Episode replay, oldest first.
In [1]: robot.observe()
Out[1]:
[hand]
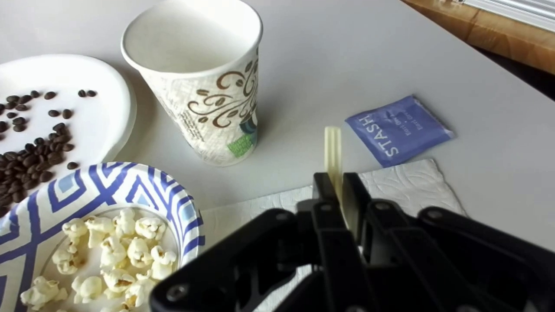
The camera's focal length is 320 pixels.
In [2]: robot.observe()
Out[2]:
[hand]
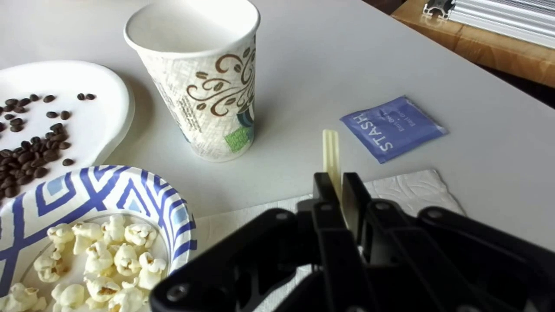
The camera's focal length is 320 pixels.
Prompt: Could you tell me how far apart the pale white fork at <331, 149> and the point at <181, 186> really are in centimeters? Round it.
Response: Approximately 15 cm.

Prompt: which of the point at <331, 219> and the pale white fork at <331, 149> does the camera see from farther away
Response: The pale white fork at <331, 149>.

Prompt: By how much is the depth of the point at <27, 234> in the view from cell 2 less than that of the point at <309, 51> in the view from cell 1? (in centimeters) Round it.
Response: 15 cm.

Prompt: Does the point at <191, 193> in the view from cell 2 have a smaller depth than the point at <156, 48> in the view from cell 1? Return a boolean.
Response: False

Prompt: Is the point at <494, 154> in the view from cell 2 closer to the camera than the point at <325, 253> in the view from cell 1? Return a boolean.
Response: False

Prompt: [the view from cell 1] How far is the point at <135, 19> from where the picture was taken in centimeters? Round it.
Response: Approximately 21 cm.

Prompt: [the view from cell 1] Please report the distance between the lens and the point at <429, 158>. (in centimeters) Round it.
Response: Approximately 28 cm.

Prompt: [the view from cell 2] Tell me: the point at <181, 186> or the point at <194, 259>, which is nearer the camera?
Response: The point at <194, 259>.

